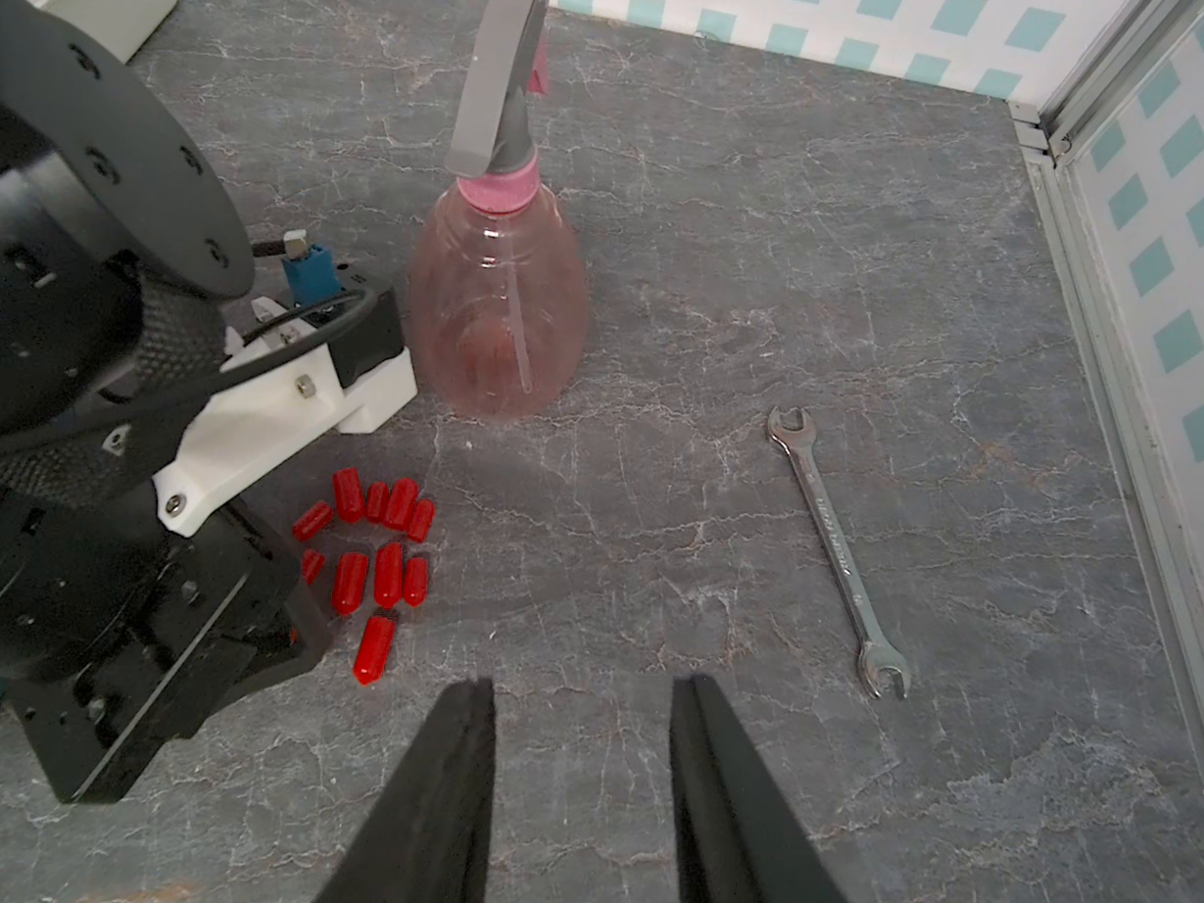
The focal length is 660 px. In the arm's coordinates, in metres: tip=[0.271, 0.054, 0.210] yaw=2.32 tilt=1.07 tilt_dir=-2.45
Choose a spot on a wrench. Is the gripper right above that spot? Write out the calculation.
Wrench: pixel (880, 661)
Going straight down, the gripper lands at: (531, 804)
Error right in the image ≈ 0.154 m
Error up in the image ≈ 0.052 m
Image right, in the arm's axes = (cos(yaw), sin(yaw)) = (cos(2.32), sin(2.32)) = (-0.681, 0.732)
Image up, in the arm's axes = (-sin(yaw), cos(yaw)) = (-0.732, -0.681)
Move = error right × image right + error up × image up = 0.154 × (-0.681, 0.732) + 0.052 × (-0.732, -0.681) = (-0.143, 0.077) m
New position = tip + move = (0.271, 0.054) + (-0.143, 0.077) = (0.128, 0.131) m
Distance to move = √((-0.143)² + 0.077²) = 0.162 m
Lined up (within 0.02 m)? 0.162 ≥ 0.02, so no
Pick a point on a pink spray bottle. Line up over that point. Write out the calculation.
Pink spray bottle: pixel (501, 290)
Going straight down, the gripper lands at: (531, 804)
Error right in the image ≈ -0.026 m
Error up in the image ≈ 0.165 m
Image right, in the arm's axes = (cos(yaw), sin(yaw)) = (cos(2.32), sin(2.32)) = (-0.681, 0.732)
Image up, in the arm's axes = (-sin(yaw), cos(yaw)) = (-0.732, -0.681)
Move = error right × image right + error up × image up = -0.026 × (-0.681, 0.732) + 0.165 × (-0.732, -0.681) = (-0.103, -0.131) m
New position = tip + move = (0.271, 0.054) + (-0.103, -0.131) = (0.168, -0.077) m
Distance to move = √((-0.103)² + (-0.131)²) = 0.167 m
Lined up to begin with (within 0.02 m)? 0.167 ≥ 0.02, so no
